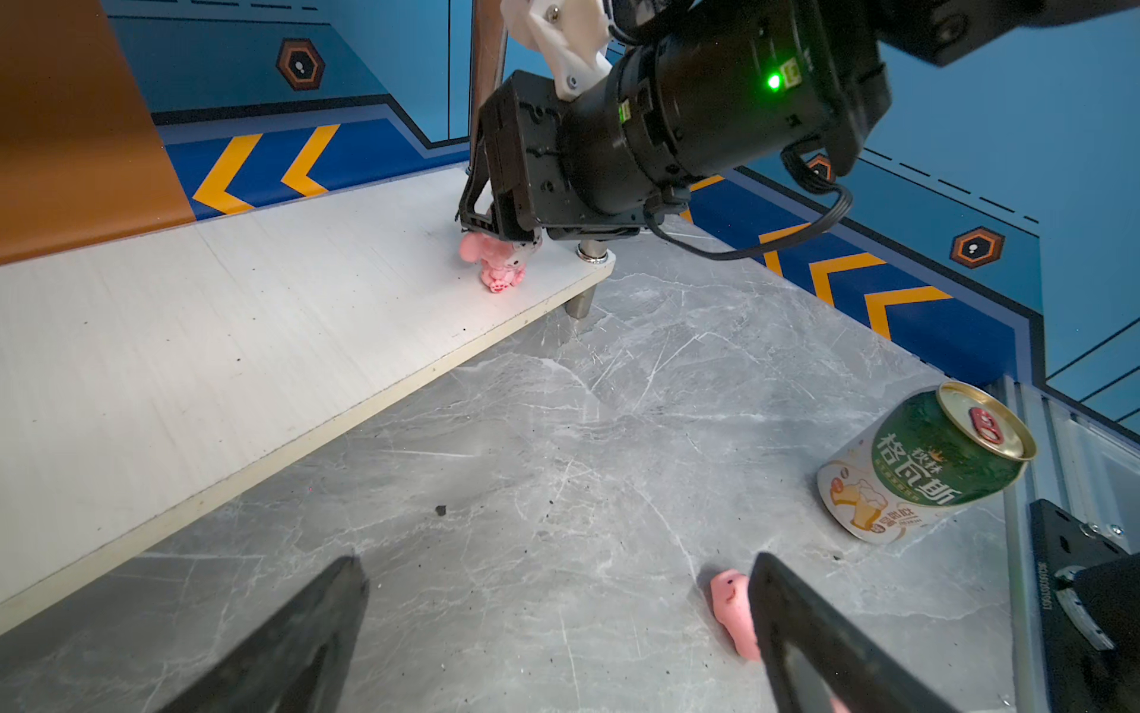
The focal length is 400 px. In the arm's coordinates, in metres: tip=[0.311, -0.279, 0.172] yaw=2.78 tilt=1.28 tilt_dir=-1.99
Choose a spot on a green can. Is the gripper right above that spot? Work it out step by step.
Green can: at (952, 447)
Where the gripper would land: (487, 697)
Offset right in the picture ≈ 0.253 m
Offset up in the picture ≈ 0.100 m
Picture right, in the arm's axes = (cos(yaw), sin(yaw)) = (cos(2.78), sin(2.78)) = (-0.935, 0.354)
Picture up, in the arm's axes = (-sin(yaw), cos(yaw)) = (-0.354, -0.935)
Move = offset right × picture right + offset up × picture up = 0.253 × (-0.935, 0.354) + 0.100 × (-0.354, -0.935) = (-0.272, -0.004) m
New position = tip + move = (0.311, -0.279) + (-0.272, -0.004) = (0.039, -0.283) m
Distance to move = √((-0.272)² + (-0.004)²) = 0.272 m
Lined up (within 0.02 m)? 0.272 ≥ 0.02, so no
